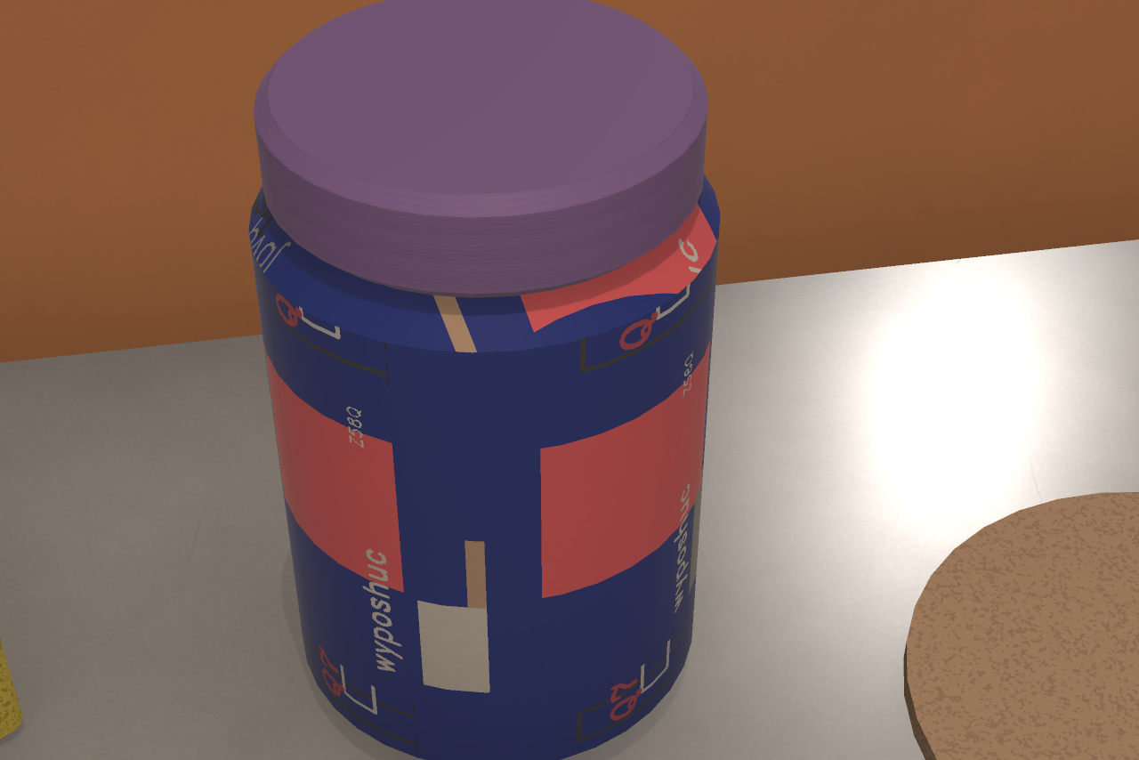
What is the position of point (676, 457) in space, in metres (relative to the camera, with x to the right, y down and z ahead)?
(0.015, 0.011, 0.243)

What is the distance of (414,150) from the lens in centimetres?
21.2

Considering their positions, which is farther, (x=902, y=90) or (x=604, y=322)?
(x=902, y=90)

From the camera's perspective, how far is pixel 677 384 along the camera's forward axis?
0.767 ft

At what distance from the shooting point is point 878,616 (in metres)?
0.296

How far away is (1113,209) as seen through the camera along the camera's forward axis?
0.381 metres

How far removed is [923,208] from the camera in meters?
0.371

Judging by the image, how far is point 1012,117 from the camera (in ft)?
1.183

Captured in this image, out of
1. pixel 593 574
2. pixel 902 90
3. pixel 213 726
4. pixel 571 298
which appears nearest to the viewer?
pixel 571 298

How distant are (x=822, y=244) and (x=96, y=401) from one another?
0.506 feet

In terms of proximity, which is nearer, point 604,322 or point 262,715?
point 604,322

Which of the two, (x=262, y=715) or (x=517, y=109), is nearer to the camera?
(x=517, y=109)

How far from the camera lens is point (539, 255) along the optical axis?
0.209 metres

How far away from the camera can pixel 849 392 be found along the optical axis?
0.344m

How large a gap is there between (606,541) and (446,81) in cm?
6.6

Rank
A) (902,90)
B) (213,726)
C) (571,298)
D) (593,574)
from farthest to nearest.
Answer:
(902,90), (213,726), (593,574), (571,298)

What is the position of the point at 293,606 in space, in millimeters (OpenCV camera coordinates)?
(-47, 39, 297)

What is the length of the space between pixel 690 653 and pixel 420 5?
4.55 inches

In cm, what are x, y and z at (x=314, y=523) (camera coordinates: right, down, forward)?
(-3.6, 2.0, 24.6)

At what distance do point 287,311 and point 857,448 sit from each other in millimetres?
142

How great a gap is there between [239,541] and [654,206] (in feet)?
0.420

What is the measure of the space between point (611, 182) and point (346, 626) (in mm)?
84

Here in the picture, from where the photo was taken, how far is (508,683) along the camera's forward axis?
25.1cm
